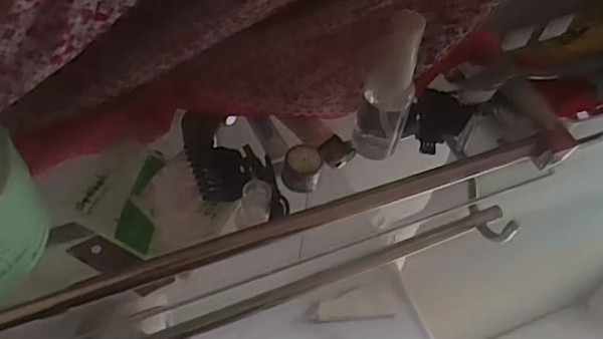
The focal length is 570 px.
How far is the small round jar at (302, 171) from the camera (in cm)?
33.8
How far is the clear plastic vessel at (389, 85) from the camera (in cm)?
32.7
